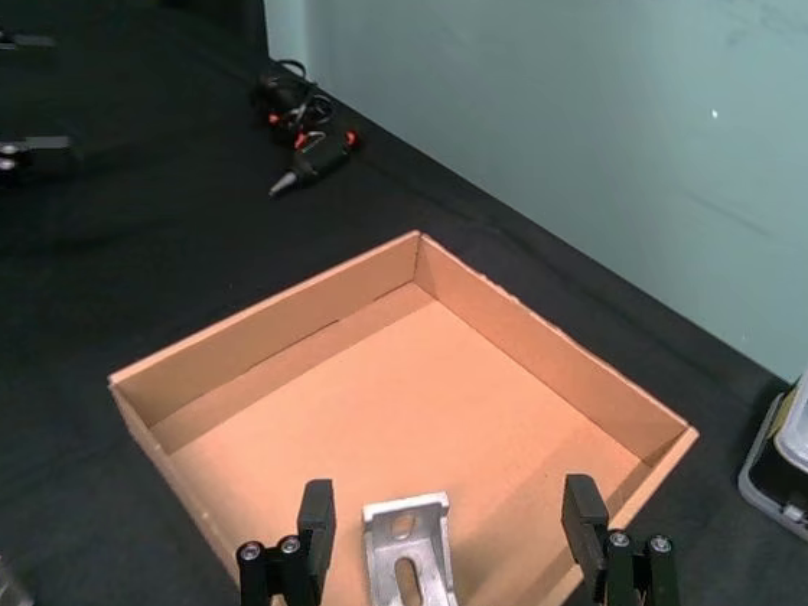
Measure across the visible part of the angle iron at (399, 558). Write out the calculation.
Physical size ≈ 3.5 cm
Opposite edges: (366, 562), (449, 553)
Size in the image = √((449 - 366)² + (562 - 553)²) = 83 px
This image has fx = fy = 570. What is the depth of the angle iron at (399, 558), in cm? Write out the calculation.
Distance = focal length · physical size / size in the image = 570 · 3.5 / 83 = 24.0 cm
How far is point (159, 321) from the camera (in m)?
0.340
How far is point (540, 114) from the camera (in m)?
0.740
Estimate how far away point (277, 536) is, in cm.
25.4
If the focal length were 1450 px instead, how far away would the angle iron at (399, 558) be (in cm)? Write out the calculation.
Distance = focal length · physical size / size in the image = 1450 · 3.5 / 83 = 61.1 cm
